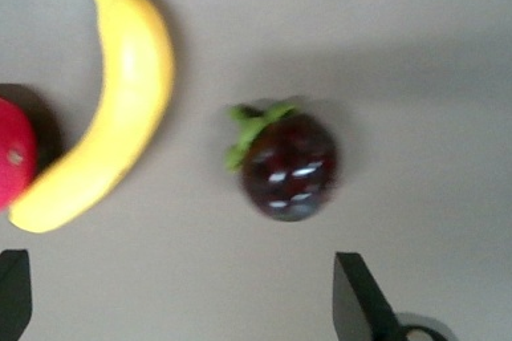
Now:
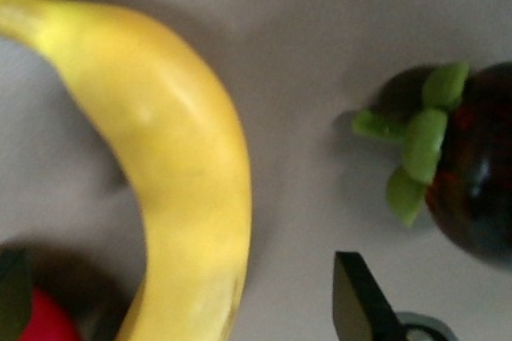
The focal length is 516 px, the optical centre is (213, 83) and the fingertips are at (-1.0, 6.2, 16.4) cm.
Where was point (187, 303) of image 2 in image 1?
[101, 153]
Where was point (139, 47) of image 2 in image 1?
[143, 18]
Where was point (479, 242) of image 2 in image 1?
[252, 189]
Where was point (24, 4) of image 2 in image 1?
out of view
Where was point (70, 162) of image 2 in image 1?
[78, 57]
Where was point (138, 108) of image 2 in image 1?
[127, 45]
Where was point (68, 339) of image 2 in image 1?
[30, 146]
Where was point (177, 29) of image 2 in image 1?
[165, 20]
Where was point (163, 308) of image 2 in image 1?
[87, 150]
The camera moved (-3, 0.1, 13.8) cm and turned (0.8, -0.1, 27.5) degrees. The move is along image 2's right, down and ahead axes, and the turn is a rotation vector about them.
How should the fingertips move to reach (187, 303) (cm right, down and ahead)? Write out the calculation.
In image 1: (101, 153)
Lens distortion: small
Without the rotation = (101, 153) rotated by (-0.8, 0.1, -27.5) degrees = (148, 204)
Parallax in y = 204 - 303 = -99 px
Pixels from centre = 204 - 83 = 121 px
Depth = (focal length * move down - pixels from centre * move ahead) / parallax = (516 * 0.1 - 121 * 13.8) / (-99) = (51.6 - 1669.8) / (-99) = -1618.2 / (-99) = 16.3 cm
Right of the camera = (x - centre x) * depth / focal length = (187 - 213) * 16.3 / 516 = -0.8 cm
Down from the camera = (y - centre y) * depth / focal length = (303 - 83) * 16.3 / 516 = 6.9 cm
From the fingertips = (right, down, depth) - fingertips = (-0.8, 6.9, 16.3) - (-1.0, 6.2, 16.4) = (0.2, 0.7, -0.1) cm
Is that point where the fingertips would close? yes
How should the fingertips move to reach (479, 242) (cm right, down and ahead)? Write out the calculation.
In image 1: (252, 189)
Lens distortion: small
Without the rotation = (252, 189) rotated by (-0.8, 0.1, -27.5) degrees = (299, 166)
Parallax in x = 299 - 479 = -180 px
Pixels from centre = 299 - 213 = 86 px
Depth = (focal length * move right - pixels from centre * move ahead) / parallax = (516 * (-3) - 86 * 13.8) / (-180) = (-1548 - 1186.8) / (-180) = -2734.8 / (-180) = 15.2 cm
Right of the camera = (x - centre x) * depth / focal length = (479 - 213) * 15.2 / 516 = 7.8 cm
Down from the camera = (y - centre y) * depth / focal length = (242 - 83) * 15.2 / 516 = 4.7 cm
From the fingertips = (right, down, depth) - fingertips = (7.8, 4.7, 15.2) - (-1.0, 6.2, 16.4) = (8.8, -1.5, -1.2) cm
Is that point where the fingertips would close? no
